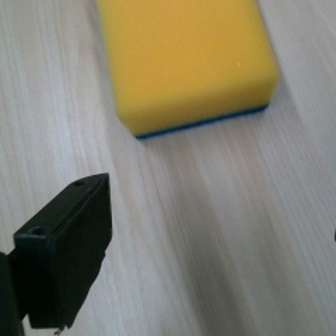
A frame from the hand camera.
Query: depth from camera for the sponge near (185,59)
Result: I'd estimate 12.7 centimetres.
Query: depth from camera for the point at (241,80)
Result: I'd estimate 12.2 centimetres.
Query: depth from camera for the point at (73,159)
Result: I'd estimate 16.3 centimetres.
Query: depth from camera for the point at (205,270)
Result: I'd estimate 14.1 centimetres.
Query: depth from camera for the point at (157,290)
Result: I'd estimate 14.3 centimetres.
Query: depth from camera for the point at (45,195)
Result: I'd estimate 16.1 centimetres.
